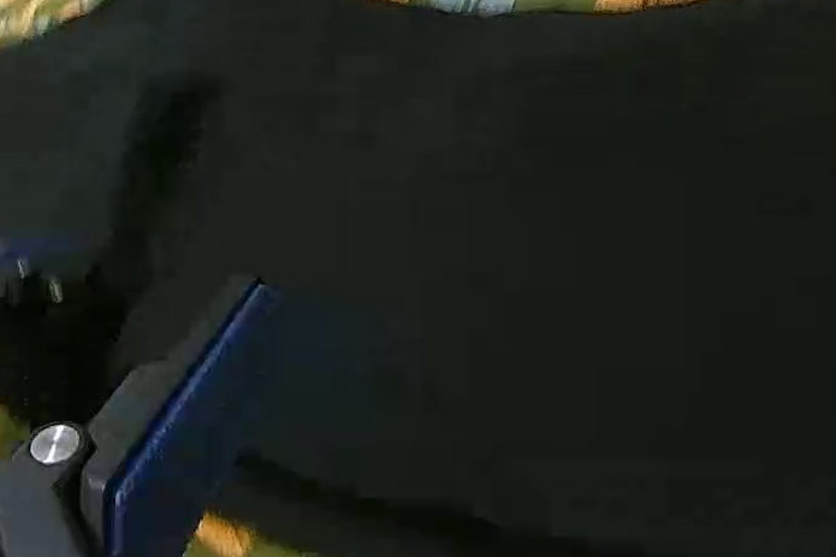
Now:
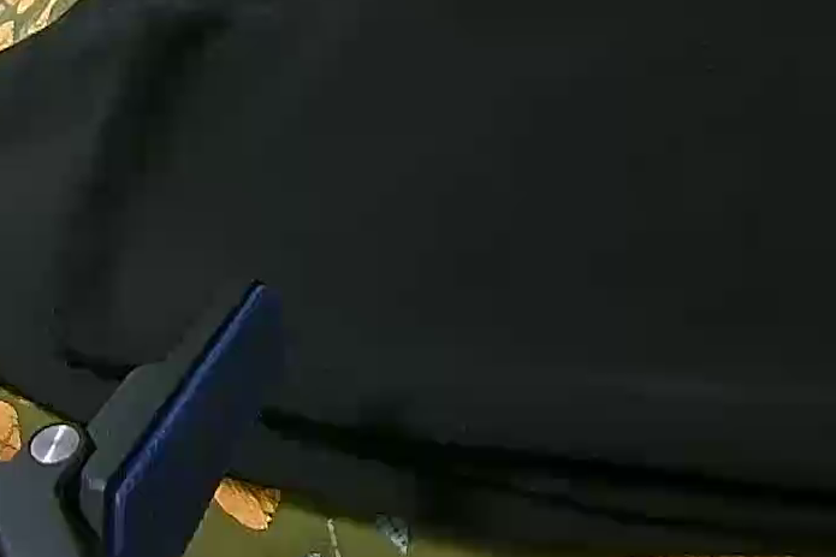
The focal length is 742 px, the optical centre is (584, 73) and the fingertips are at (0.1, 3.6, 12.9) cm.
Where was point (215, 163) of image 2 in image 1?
[210, 223]
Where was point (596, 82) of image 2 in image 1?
[571, 211]
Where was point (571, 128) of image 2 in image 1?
[547, 251]
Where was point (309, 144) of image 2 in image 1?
[304, 224]
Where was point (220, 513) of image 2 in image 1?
[197, 539]
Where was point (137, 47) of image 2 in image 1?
[131, 90]
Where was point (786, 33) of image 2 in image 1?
[741, 188]
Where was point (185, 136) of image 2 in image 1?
[180, 189]
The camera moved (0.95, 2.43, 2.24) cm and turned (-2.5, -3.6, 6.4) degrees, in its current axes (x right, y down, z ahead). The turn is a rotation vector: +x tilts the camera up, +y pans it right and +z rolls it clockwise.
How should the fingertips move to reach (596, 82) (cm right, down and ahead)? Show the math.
Match in image 1: (571, 211)
Lens distortion: small
With the camera's turn undone = (571, 211) rotated by (2.5, 3.6, -6.4) degrees = (631, 176)
Shift in y = 176 - 82 = 94 px
Pixels from centre = 176 - 73 = 103 px
Depth = (focal length * move down - pixels from centre * move ahead) / shift = (742 * 2.43 - 103 * 2.24) / 94 = (1803.06 - 230.72) / 94 = 1572.34 / 94 = 16.7 cm
Right of the camera = (x - centre x) * depth / focal length = (596 - 584) * 16.7 / 742 = 0.3 cm
Down from the camera = (y - centre y) * depth / focal length = (82 - 73) * 16.7 / 742 = 0.2 cm
Offset = (right, down, depth) - fingertips = (0.3, 0.2, 16.7) - (0.1, 3.6, 12.9) = (0.2, -3.4, 3.8) cm
Between the fingers? no
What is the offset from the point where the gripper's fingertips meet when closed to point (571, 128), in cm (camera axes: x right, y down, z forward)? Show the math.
Match in image 1: (547, 251)
Lens distortion: small
With the camera's turn undone = (547, 251) rotated by (2.5, 3.6, -6.4) degrees = (612, 217)
Shift in y = 217 - 128 = 89 px
Pixels from centre = 217 - 73 = 144 px
Depth = (focal length * move down - pixels from centre * move ahead) / shift = (742 * 2.43 - 144 * 2.24) / 89 = (1803.06 - 322.56) / 89 = 1480.5 / 89 = 16.6 cm
Right of the camera = (x - centre x) * depth / focal length = (571 - 584) * 16.6 / 742 = -0.3 cm
Down from the camera = (y - centre y) * depth / focal length = (128 - 73) * 16.6 / 742 = 1.2 cm
Offset = (right, down, depth) - fingertips = (-0.3, 1.2, 16.6) - (0.1, 3.6, 12.9) = (-0.4, -2.4, 3.7) cm
Between the fingers? no
